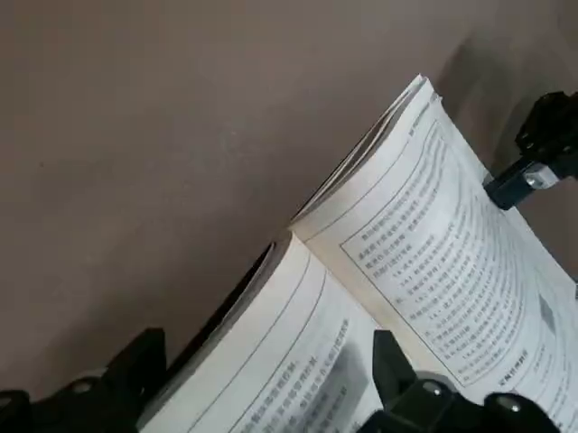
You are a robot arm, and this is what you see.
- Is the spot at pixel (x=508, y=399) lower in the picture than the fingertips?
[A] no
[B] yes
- [B] yes
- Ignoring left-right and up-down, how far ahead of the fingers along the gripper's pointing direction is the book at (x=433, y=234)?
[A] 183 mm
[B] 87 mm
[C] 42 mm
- [C] 42 mm
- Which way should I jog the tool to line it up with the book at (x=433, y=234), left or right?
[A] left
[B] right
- [B] right
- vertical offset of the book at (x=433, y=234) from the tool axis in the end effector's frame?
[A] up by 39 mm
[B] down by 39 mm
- [A] up by 39 mm
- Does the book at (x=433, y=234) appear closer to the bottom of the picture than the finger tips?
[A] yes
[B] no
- [B] no
